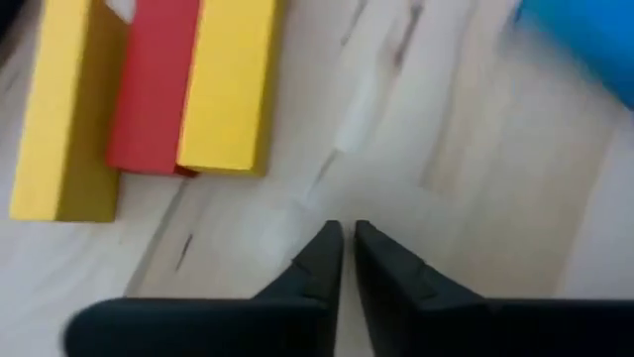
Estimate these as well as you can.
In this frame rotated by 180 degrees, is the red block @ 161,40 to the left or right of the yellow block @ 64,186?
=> left
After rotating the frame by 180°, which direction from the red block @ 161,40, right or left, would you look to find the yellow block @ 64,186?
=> right
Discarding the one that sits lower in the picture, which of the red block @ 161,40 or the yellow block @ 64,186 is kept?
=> the red block
